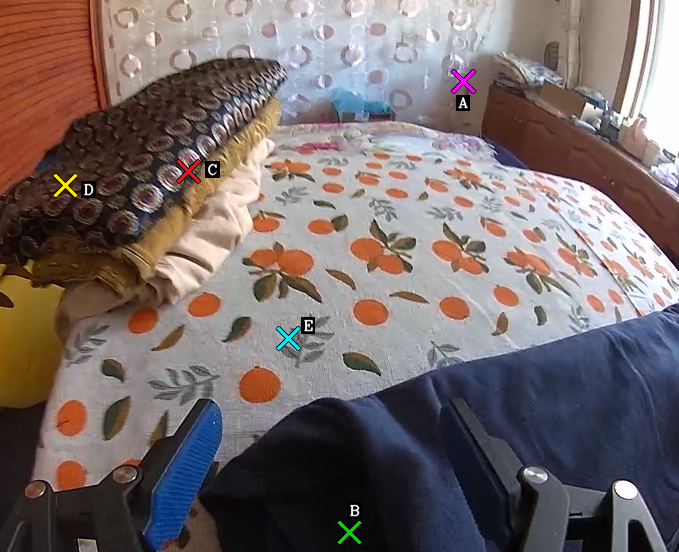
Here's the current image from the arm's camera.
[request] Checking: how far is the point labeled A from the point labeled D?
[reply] 2.279 metres
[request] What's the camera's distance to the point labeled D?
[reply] 0.146 metres
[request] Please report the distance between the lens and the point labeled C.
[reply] 0.177 metres
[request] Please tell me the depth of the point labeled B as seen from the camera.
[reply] 0.101 metres
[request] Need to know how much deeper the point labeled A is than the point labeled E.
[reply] 1.658 metres
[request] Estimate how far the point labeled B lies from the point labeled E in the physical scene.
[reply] 0.111 metres
